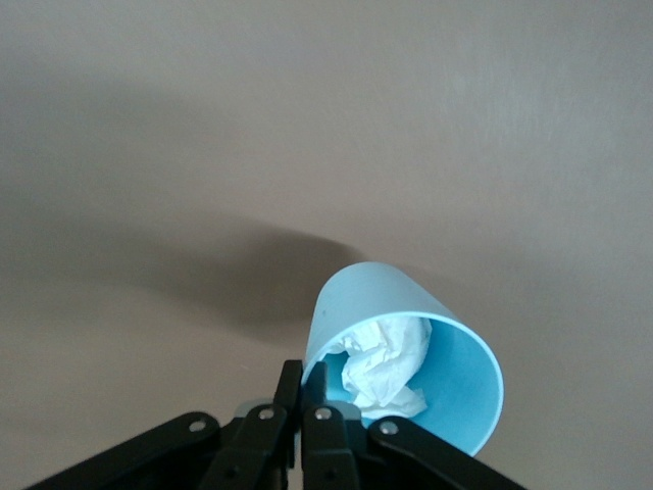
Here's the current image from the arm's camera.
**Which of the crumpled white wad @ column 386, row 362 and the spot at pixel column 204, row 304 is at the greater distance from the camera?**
Of the crumpled white wad @ column 386, row 362 and the spot at pixel column 204, row 304, the one farther from the camera is the spot at pixel column 204, row 304.

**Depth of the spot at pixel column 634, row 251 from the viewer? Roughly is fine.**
In camera coordinates, the spot at pixel column 634, row 251 has a depth of 26 cm.

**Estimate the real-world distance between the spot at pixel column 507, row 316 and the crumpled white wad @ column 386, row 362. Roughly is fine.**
The distance separating the spot at pixel column 507, row 316 and the crumpled white wad @ column 386, row 362 is roughly 12 cm.

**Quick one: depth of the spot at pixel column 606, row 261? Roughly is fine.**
The spot at pixel column 606, row 261 appears at a camera distance of 26 cm.

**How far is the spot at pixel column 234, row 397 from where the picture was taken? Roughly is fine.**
The range from the camera to the spot at pixel column 234, row 397 is 28 cm.

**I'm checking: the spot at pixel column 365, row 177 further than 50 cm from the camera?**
no

